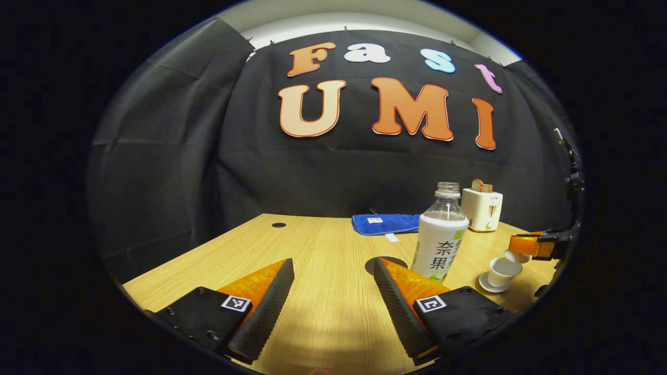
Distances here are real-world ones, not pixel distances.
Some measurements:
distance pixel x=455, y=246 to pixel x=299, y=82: 33.2 inches
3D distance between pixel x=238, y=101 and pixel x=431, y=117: 36.0 inches
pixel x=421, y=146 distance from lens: 23.3 inches
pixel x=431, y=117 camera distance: 22.5 inches
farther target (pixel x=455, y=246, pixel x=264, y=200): Pixel x=264, y=200
